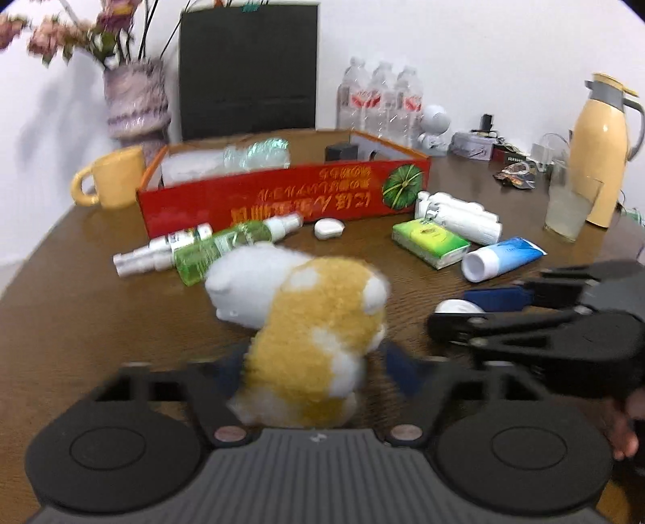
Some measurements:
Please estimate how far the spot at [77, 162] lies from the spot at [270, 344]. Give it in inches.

~28.5 in

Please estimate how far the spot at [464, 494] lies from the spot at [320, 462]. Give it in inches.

~1.1 in

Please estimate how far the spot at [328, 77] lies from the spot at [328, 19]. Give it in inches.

~5.8 in

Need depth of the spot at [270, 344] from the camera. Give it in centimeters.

It's roughly 12.6 cm from the lens.

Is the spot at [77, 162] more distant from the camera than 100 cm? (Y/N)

N

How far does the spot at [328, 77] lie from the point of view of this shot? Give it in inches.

It's 22.9 in away.

